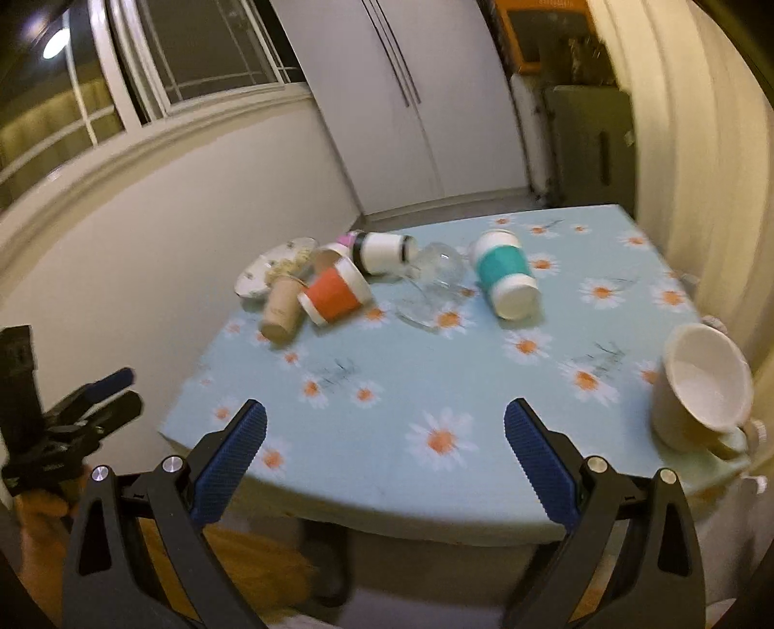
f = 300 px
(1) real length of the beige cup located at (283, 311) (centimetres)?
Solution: 10.6
